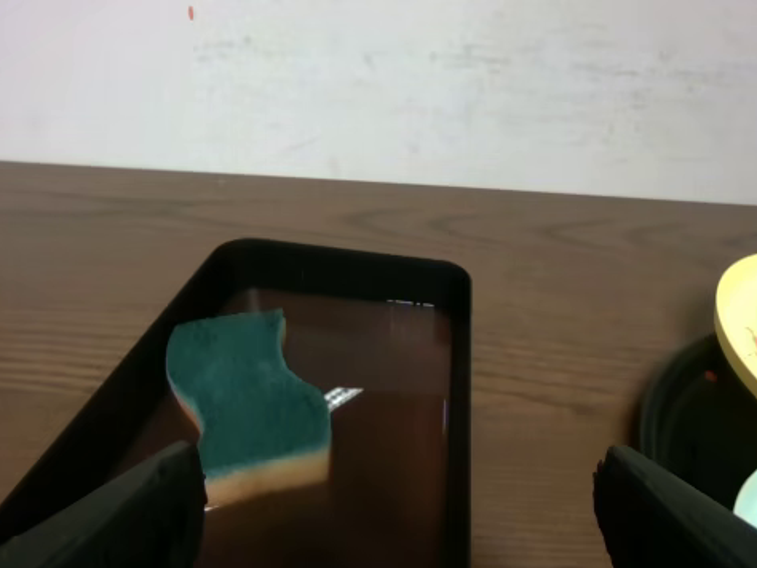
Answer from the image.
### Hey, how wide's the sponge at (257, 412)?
60 millimeters, roughly.

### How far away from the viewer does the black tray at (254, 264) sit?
Roughly 393 millimeters.

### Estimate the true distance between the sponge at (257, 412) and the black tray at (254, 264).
About 156 millimeters.

